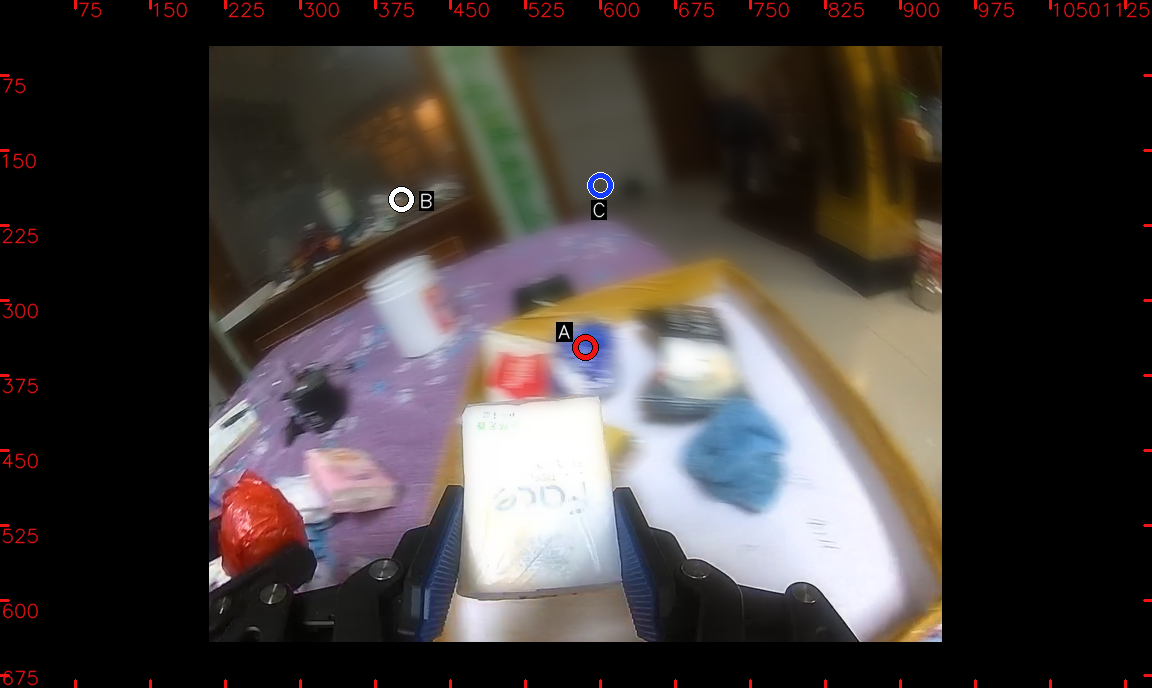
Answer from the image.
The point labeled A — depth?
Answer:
29.2 centimetres.
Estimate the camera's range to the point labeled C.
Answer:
443.6 centimetres.
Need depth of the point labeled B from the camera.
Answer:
122.2 centimetres.
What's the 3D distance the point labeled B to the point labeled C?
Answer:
363.1 centimetres.
